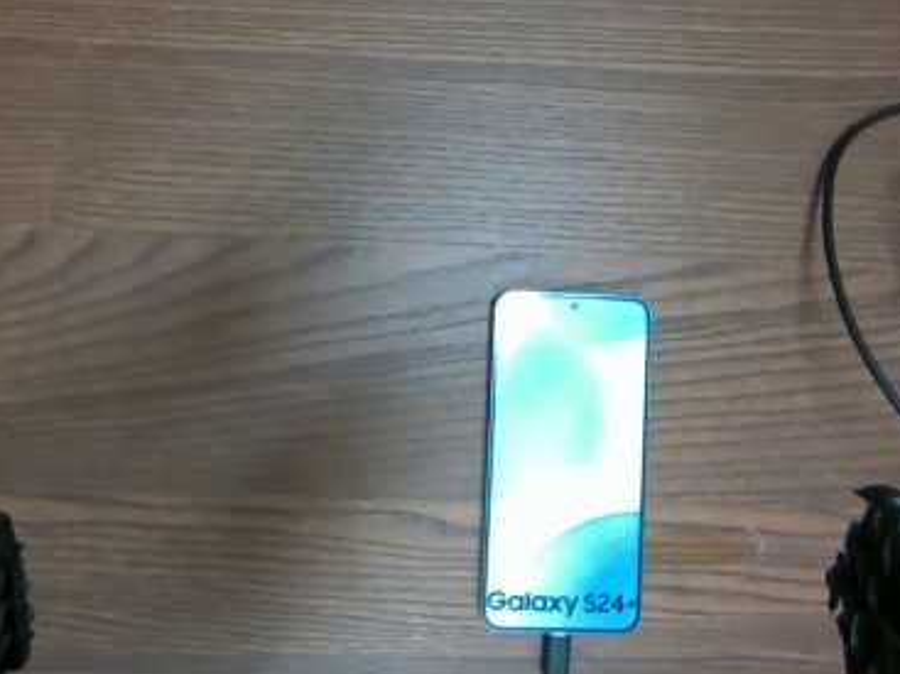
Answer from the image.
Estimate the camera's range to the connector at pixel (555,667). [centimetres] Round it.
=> 37
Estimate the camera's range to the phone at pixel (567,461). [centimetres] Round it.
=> 37
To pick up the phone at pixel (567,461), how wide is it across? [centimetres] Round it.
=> 7
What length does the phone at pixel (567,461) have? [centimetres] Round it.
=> 16
